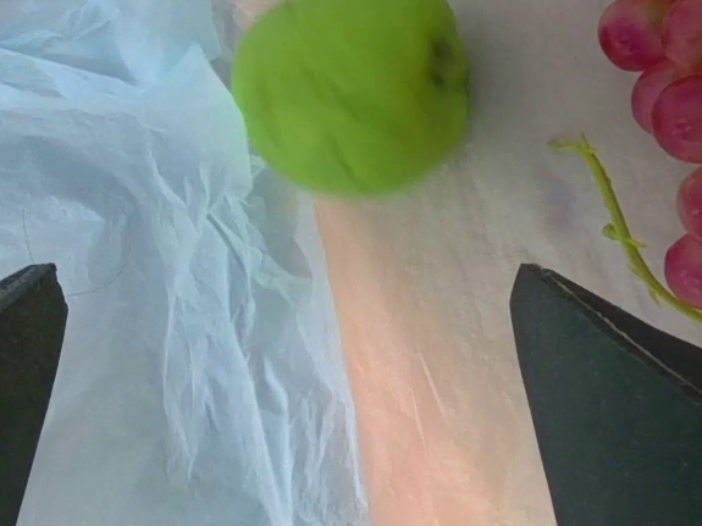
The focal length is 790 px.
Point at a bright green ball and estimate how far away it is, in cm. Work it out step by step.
Location: (354, 83)
Opposite edges: (244, 122), (465, 58)
Size in the image = sqrt((465 - 244)**2 + (122 - 58)**2) = 230 px
Actual size ~ 6.9 cm
Depth = focal length * actual size / size in the image = 790 * 6.9 / 230 = 23.7 cm
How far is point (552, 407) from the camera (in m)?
0.124
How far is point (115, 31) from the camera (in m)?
0.349
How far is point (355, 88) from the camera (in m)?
0.226
